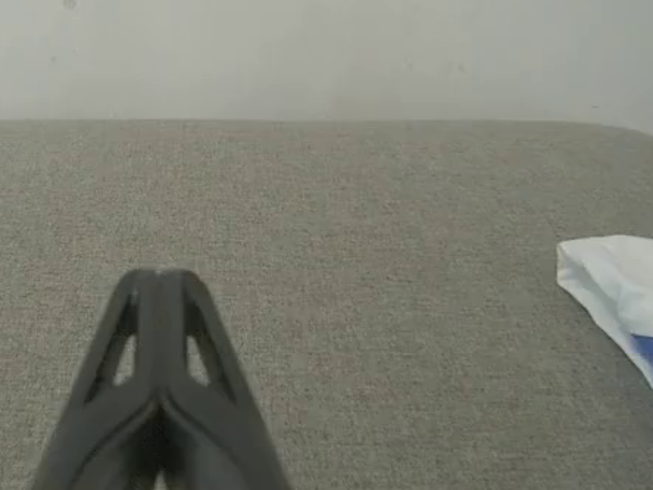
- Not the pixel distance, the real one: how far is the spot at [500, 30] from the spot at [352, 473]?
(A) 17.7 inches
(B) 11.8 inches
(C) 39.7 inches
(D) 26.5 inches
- (A) 17.7 inches
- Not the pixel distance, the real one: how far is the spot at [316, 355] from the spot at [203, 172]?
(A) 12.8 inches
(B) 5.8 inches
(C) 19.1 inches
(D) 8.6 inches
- (B) 5.8 inches
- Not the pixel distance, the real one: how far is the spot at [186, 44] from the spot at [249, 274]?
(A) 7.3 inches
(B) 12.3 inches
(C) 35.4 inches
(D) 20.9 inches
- (B) 12.3 inches
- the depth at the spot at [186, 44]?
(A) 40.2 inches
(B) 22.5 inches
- (B) 22.5 inches
